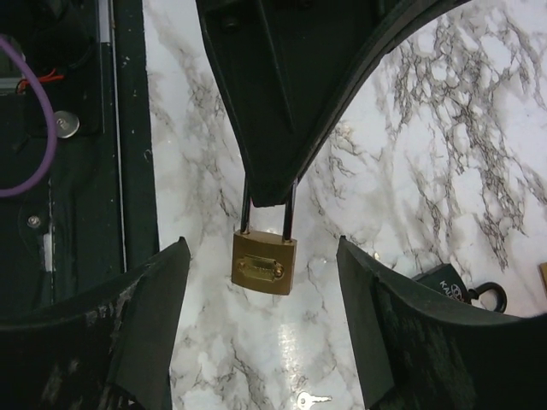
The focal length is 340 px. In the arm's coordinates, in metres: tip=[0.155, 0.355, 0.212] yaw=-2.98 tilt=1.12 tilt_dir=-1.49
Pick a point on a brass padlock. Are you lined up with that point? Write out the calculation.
Brass padlock: pixel (262, 255)
Where the gripper would land if it went straight down: (261, 251)
Offset right in the picture ≈ 0.001 m
Offset up in the picture ≈ -0.001 m
Picture right, in the arm's axes = (cos(yaw), sin(yaw)) = (cos(-2.98), sin(-2.98)) = (-0.987, -0.161)
Picture up, in the arm's axes = (-sin(yaw), cos(yaw)) = (0.161, -0.987)
Move = offset right · picture right + offset up · picture up = 0.001 · (-0.987, -0.161) + (-0.001) · (0.161, -0.987) = (-0.001, 0.001) m
Target = tip + move = (0.155, 0.355) + (-0.001, 0.001) = (0.154, 0.356) m
Distance to move = √((-0.001)² + 0.001²) = 0.001 m
Lined up (within 0.02 m)? 0.001 < 0.02, so yes
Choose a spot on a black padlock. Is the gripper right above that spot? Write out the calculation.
Black padlock: pixel (443, 279)
Where the gripper would land if it went straight down: (261, 251)
Offset right in the picture ≈ 0.208 m
Offset up in the picture ≈ -0.008 m
Picture right, in the arm's axes = (cos(yaw), sin(yaw)) = (cos(-2.98), sin(-2.98)) = (-0.987, -0.161)
Picture up, in the arm's axes = (-sin(yaw), cos(yaw)) = (0.161, -0.987)
Move = offset right · picture right + offset up · picture up = 0.208 · (-0.987, -0.161) + (-0.008) · (0.161, -0.987) = (-0.207, -0.026) m
Target = tip + move = (0.155, 0.355) + (-0.207, -0.026) = (-0.052, 0.329) m
Distance to move = √((-0.207)² + (-0.026)²) = 0.209 m
Lined up (within 0.02 m)? 0.209 ≥ 0.02, so no
